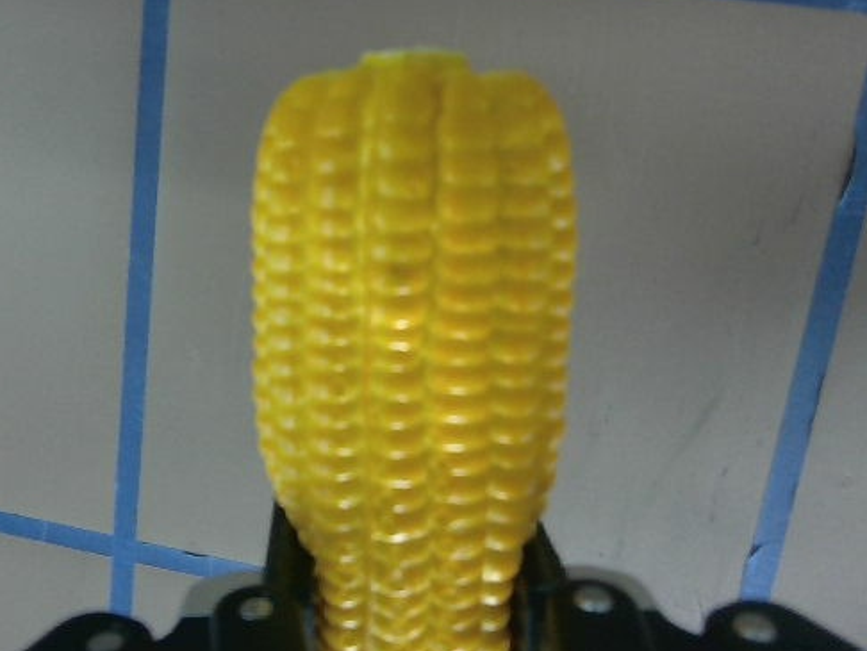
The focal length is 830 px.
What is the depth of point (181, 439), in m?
0.321
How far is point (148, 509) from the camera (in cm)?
33.0
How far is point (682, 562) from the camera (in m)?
0.297
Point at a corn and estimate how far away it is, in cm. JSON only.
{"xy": [412, 189], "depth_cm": 10.7}
